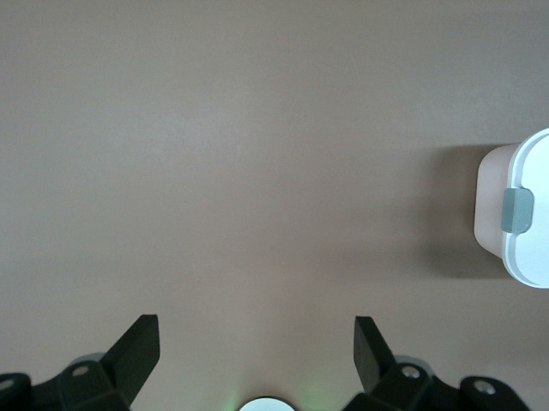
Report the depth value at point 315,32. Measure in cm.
Around 60.0 cm.
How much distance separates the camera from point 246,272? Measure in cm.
Its depth is about 66.8 cm.
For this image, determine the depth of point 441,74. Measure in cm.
The camera is 60.1 cm from point 441,74.
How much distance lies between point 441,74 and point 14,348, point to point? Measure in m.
That's roughly 1.029 m.
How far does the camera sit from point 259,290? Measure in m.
Somewhere near 0.672 m.
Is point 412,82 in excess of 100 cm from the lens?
no
